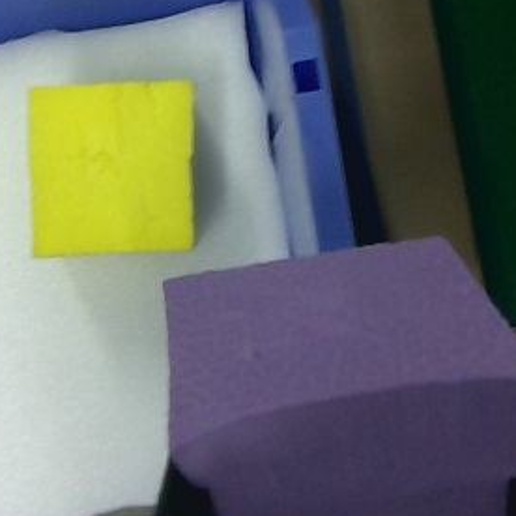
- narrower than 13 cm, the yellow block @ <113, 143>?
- Yes
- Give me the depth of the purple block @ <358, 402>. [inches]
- 5 in
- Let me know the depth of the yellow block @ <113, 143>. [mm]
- 320 mm
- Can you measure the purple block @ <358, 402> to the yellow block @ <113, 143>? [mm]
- 215 mm
